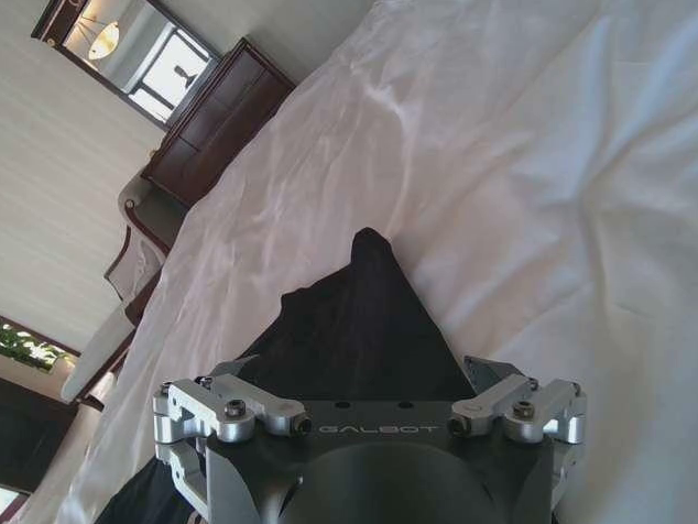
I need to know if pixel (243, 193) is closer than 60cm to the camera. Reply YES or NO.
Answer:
NO
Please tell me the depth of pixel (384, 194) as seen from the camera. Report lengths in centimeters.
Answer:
~49.5cm
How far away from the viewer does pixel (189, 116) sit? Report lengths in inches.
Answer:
~108.1in
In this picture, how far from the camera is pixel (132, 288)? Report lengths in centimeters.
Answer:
~351.5cm
